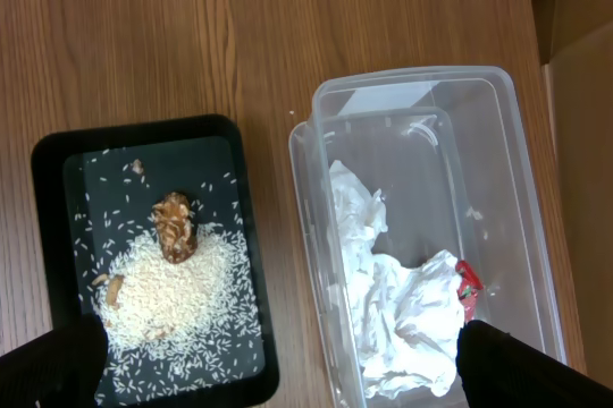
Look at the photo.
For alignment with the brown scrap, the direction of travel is left.
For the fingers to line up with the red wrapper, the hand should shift 7.0 inches right.
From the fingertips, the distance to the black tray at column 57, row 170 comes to 13.6 inches.
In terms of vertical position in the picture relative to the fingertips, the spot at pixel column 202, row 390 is further down.
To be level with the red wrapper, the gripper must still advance 8.7 inches.
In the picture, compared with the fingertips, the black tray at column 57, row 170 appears higher.
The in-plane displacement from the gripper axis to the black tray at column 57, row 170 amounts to 8.6 inches left and 2.1 inches down.
